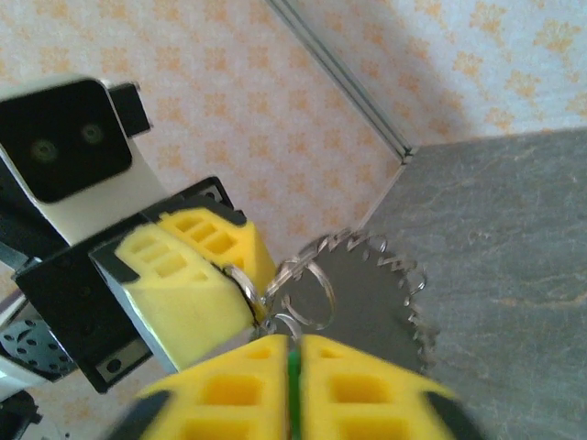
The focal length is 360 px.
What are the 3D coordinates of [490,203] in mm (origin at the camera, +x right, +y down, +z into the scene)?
(319, -22, 588)

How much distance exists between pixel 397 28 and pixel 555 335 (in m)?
0.542

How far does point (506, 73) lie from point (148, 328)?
2.149 ft

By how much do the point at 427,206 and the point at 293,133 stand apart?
335 mm

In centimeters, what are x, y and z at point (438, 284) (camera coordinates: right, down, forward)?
(22.1, 10.6, 55.8)

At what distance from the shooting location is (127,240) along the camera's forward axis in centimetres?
13.7

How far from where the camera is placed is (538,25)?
484 mm

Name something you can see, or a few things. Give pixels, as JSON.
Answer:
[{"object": "keyring", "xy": [366, 284]}]

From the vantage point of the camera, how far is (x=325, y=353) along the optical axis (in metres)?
0.081

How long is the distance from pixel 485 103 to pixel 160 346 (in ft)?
2.309

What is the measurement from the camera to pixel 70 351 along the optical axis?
14.7cm

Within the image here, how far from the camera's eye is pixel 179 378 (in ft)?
0.225

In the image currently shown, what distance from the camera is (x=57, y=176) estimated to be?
0.462 feet

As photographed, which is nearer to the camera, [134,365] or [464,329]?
[134,365]

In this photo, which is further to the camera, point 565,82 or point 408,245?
point 408,245

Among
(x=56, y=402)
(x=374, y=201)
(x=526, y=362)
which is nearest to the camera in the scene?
(x=526, y=362)

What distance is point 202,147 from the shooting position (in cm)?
73.9

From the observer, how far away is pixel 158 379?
74.7 centimetres
